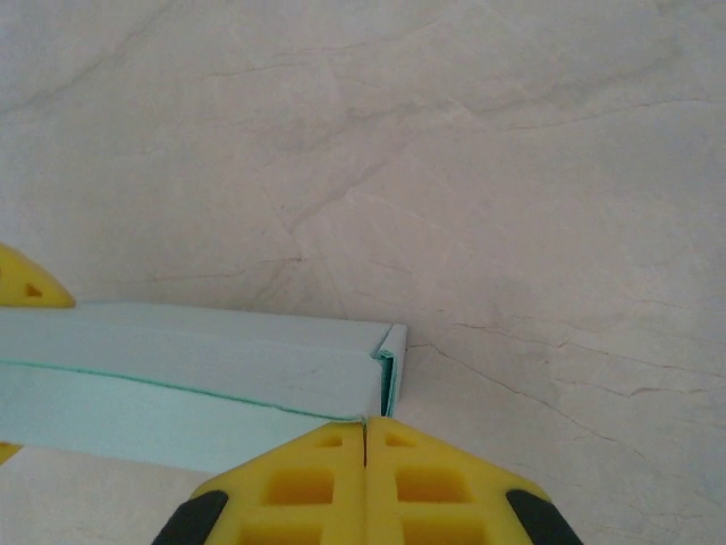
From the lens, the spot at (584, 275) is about 20 centimetres away.
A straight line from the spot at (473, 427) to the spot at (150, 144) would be 25 centimetres long.
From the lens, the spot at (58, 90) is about 30 centimetres away.
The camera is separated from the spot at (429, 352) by 22 centimetres.
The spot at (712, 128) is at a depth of 19 centimetres.
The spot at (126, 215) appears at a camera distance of 28 centimetres.
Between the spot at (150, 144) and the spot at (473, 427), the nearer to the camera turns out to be the spot at (473, 427).
